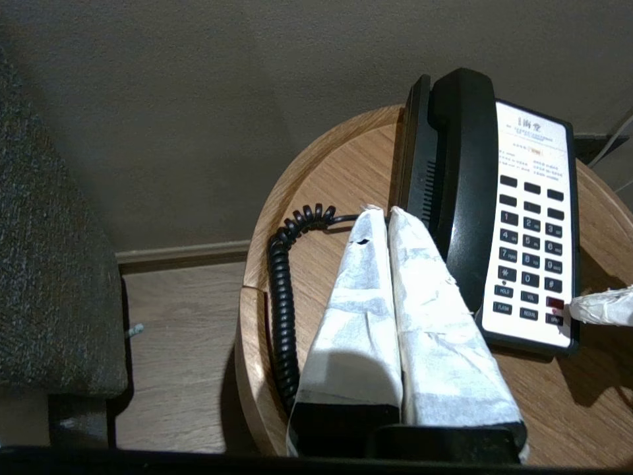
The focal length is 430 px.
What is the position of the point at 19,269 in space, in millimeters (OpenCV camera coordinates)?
(-222, 24, 336)

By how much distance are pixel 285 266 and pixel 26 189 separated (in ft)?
0.751

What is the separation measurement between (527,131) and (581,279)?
0.150m

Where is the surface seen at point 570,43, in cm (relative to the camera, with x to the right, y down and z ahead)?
(31.9, -24.4, 51.4)

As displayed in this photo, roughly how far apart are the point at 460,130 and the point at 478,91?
4.4cm

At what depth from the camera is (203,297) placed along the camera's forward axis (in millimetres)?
903

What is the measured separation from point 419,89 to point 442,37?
0.152m

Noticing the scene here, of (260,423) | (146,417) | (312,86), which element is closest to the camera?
(260,423)

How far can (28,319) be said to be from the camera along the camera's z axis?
34.0 cm

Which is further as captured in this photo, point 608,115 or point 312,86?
point 608,115

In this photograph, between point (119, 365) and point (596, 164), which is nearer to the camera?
point (119, 365)

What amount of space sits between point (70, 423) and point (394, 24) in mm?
576

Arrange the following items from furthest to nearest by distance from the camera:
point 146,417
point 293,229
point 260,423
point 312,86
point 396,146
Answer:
1. point 146,417
2. point 312,86
3. point 396,146
4. point 293,229
5. point 260,423

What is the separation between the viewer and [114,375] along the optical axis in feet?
1.996

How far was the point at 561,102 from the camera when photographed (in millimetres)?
631

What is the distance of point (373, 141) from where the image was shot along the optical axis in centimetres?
39.7

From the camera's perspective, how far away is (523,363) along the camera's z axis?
0.338m

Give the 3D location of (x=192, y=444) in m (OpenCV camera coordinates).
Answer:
(-0.224, 0.380, 0.792)

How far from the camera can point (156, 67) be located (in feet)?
1.373

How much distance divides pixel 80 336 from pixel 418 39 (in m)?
0.481

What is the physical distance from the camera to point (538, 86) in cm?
58.0

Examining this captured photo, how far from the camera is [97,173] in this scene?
0.542 metres

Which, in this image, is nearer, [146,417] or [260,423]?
[260,423]
